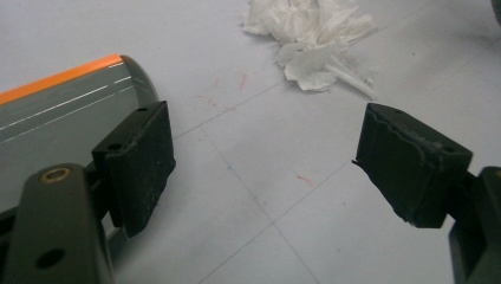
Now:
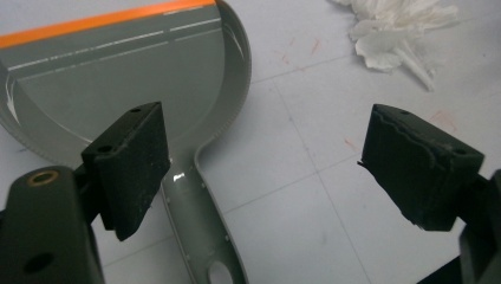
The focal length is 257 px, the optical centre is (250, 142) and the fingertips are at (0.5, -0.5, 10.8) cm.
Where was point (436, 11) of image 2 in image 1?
[352, 22]
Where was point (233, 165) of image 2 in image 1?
[167, 243]
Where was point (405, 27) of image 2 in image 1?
[327, 43]
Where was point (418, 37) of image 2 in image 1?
[345, 50]
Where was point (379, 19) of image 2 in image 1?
[302, 41]
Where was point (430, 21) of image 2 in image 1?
[351, 33]
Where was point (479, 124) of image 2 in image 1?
[433, 122]
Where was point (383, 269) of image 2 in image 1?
out of view
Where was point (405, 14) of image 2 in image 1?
[324, 31]
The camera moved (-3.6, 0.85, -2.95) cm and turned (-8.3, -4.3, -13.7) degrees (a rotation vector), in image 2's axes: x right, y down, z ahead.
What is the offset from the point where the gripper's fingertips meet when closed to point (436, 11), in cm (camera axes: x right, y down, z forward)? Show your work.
Same point in image 1: (352, 22)
Lens distortion: small
With the camera's turn undone = (352, 22) rotated by (8.3, 4.3, 13.7) degrees = (418, 2)
Parallax in x = 418 - 436 = -18 px
Pixels from centre = 418 - 250 = 168 px
Depth = (focal length × move right - pixels from centre × move ahead) / parallax = (257 × (-3.6) - 168 × (-2.95)) / (-18) = (-925.2 - (-495.6)) / (-18) = -429.6 / (-18) = 23.9 cm
Right of the camera ≈ 17.5 cm
Down from the camera ≈ -12.3 cm
From the fingertips = (right, down, depth) - fingertips = (17.5, -12.3, 23.9) - (0.5, -0.5, 10.8) = (17.0, -11.8, 13.1) cm
If I closed now, would that point be between the fingertips? no
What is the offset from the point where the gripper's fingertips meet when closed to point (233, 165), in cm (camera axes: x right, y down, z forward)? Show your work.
Same point in image 1: (167, 243)
Lens distortion: small
With the camera's turn undone = (167, 243) rotated by (8.3, 4.3, 13.7) degrees = (175, 182)
Parallax in x = 175 - 233 = -58 px
Pixels from centre = 175 - 250 = -75 px
Depth = (focal length × move right - pixels from centre × move ahead) / parallax = (257 × (-3.6) - (-75) × (-2.95)) / (-58) = (-925.2 - 221.25) / (-58) = -1146.45 / (-58) = 19.8 cm
Right of the camera = (x - centre x) × depth / focal length = (233 - 250) × 19.8 / 257 = -1.3 cm
Down from the camera = (y - centre y) × depth / focal length = (165 - 142) × 19.8 / 257 = 1.8 cm
From the fingertips = (right, down, depth) - fingertips = (-1.3, 1.8, 19.8) - (0.5, -0.5, 10.8) = (-1.8, 2.3, 9.0) cm
If I closed now, would that point be between the fingertips? no
